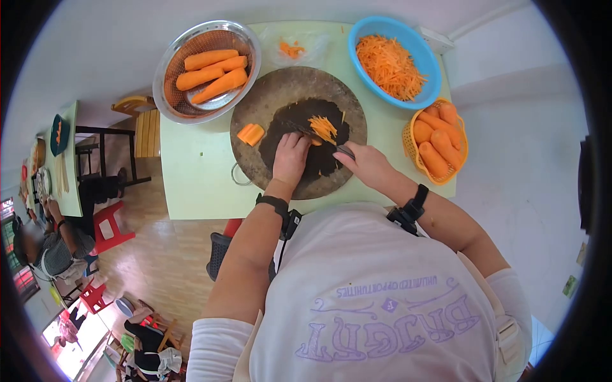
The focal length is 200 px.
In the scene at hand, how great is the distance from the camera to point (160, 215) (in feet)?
4.045

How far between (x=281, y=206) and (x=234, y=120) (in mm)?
245

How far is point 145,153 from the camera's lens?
912 millimetres

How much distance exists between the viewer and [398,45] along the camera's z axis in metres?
0.418

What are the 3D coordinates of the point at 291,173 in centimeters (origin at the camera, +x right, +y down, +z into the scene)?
(-0.8, -2.5, 42.2)

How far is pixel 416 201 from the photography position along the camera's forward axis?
0.301 metres

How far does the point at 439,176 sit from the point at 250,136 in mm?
541

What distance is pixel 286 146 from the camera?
420 millimetres

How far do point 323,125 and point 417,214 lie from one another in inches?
11.68

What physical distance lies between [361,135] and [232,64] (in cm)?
39.3

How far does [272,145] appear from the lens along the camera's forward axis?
0.470 m

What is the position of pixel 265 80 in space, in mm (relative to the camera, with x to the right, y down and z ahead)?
(-76, -262, 439)

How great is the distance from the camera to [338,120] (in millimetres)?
462

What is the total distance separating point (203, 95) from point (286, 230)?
41.1 centimetres

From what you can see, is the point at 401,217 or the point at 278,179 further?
the point at 278,179

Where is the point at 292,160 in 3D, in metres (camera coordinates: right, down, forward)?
(-0.006, -0.052, 0.416)

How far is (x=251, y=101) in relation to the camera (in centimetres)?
44.6

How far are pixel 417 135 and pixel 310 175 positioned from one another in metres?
0.298

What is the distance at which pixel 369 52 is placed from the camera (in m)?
0.410

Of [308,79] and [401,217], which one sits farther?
[308,79]
